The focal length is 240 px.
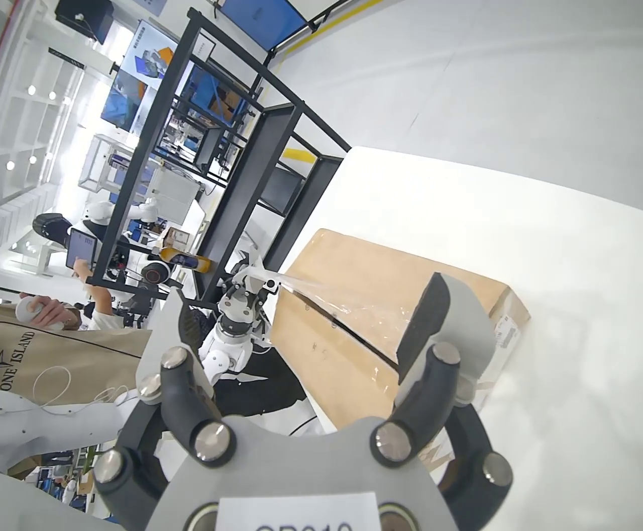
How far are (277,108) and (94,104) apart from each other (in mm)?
4670

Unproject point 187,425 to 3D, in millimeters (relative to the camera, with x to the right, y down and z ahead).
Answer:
(-33, 41, 63)

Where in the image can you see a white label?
(505, 329)

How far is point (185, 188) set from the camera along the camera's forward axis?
3.71 m

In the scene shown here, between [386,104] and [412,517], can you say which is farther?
[386,104]

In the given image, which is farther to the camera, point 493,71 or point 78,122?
point 78,122

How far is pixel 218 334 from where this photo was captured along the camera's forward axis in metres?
0.51

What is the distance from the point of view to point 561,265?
296 millimetres

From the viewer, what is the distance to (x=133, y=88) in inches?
124.29

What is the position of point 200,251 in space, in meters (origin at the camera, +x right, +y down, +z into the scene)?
(-0.516, -0.067, 1.098)

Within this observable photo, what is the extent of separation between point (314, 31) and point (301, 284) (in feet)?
12.08

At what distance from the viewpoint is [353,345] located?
1.030ft

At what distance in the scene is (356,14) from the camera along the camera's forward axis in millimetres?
2130

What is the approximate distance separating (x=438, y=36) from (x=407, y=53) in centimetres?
20.6

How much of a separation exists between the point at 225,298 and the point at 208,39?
4.21m

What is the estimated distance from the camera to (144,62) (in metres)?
3.03

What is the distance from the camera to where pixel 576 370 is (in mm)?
262

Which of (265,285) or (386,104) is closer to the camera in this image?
(265,285)
